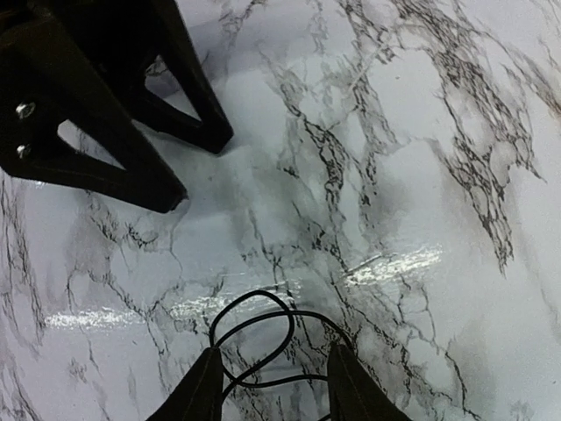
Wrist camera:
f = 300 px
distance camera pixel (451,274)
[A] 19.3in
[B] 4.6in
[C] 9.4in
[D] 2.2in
[B] 4.6in

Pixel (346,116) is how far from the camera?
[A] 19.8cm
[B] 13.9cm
[B] 13.9cm

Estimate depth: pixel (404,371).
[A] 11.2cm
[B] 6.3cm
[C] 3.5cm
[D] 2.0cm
[A] 11.2cm

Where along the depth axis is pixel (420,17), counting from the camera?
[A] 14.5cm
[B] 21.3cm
[A] 14.5cm

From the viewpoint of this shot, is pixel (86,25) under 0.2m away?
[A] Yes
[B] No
[A] Yes

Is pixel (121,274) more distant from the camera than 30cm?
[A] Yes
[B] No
[B] No

